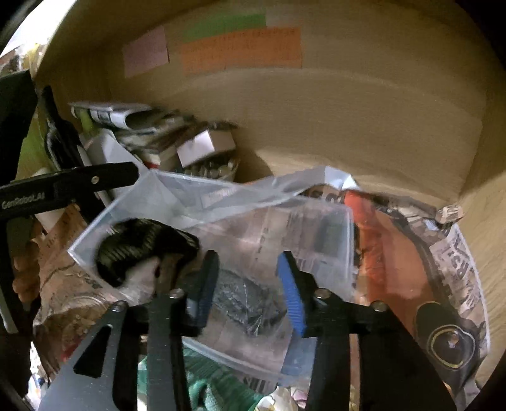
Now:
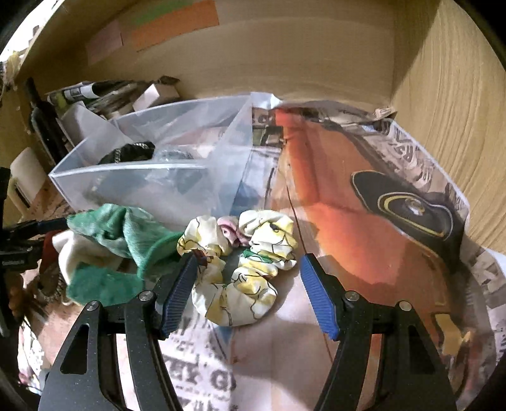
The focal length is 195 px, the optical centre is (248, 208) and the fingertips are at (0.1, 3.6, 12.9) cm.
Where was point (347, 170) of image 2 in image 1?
[413, 301]
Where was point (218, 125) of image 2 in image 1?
[284, 206]
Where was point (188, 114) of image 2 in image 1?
[251, 186]
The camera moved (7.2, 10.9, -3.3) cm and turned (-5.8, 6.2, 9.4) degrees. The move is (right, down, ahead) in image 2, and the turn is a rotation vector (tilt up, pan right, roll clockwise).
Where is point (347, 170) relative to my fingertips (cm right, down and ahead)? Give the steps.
Match in image 1: (413, 301)
Lens distortion: too large to triangulate
Depth: about 20.8 cm
Right of the camera: about 11.8 cm
Down from the camera: about -4.6 cm
From the fingertips = (right, down, depth) - fingertips = (11.8, -4.6, 20.8) - (0.1, 3.6, 12.9) = (11.7, -8.2, 7.9) cm
Between the fingers? no
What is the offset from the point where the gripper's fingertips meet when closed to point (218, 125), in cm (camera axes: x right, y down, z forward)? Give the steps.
Match in image 1: (284, 206)
Lens distortion: too large to triangulate
Depth: about 29.3 cm
Right of the camera: about -5.0 cm
Down from the camera: about -13.4 cm
From the fingertips = (right, down, depth) - fingertips = (-5.0, -13.4, 29.3) - (0.1, 3.6, 12.9) = (-5.1, -17.0, 16.4) cm
Between the fingers? no
